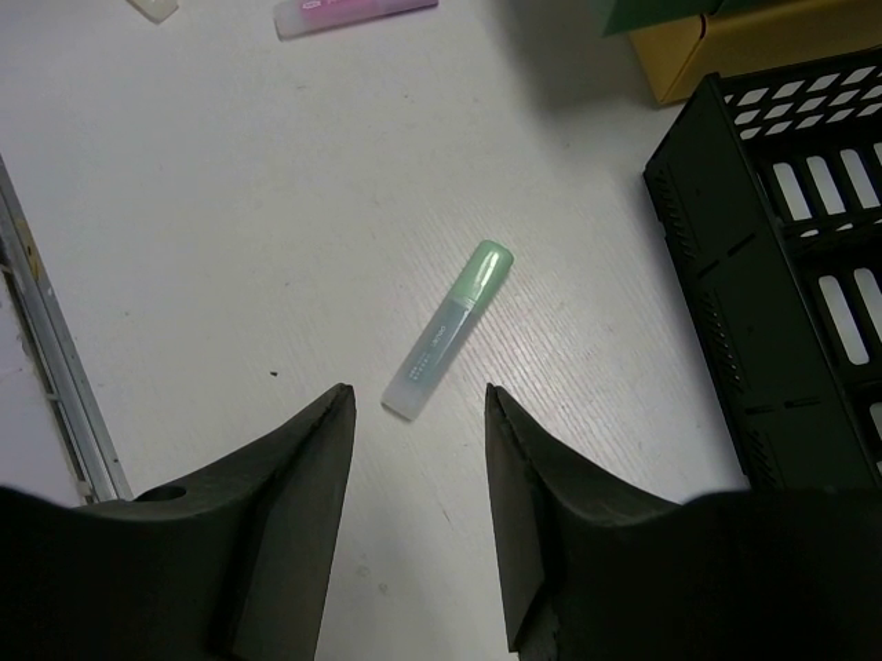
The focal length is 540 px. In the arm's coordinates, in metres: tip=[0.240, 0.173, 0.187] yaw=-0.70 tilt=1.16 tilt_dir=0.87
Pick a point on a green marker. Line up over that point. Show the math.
Green marker: pixel (421, 372)
Where the gripper would land: (428, 446)
Offset right in the picture ≈ -0.004 m
Offset up in the picture ≈ 0.042 m
Picture right, in the arm's axes = (cos(yaw), sin(yaw)) = (cos(-0.70), sin(-0.70)) = (0.765, -0.644)
Picture up, in the arm's axes = (-sin(yaw), cos(yaw)) = (0.644, 0.765)
Move = offset right × picture right + offset up × picture up = -0.004 × (0.765, -0.644) + 0.042 × (0.644, 0.765) = (0.024, 0.035) m
Goal = tip + move = (0.240, 0.173) + (0.024, 0.035) = (0.264, 0.208) m
Length of the move = √(0.024² + 0.035²) = 0.042 m
Already lined up (within 0.02 m)? 0.042 ≥ 0.02, so no
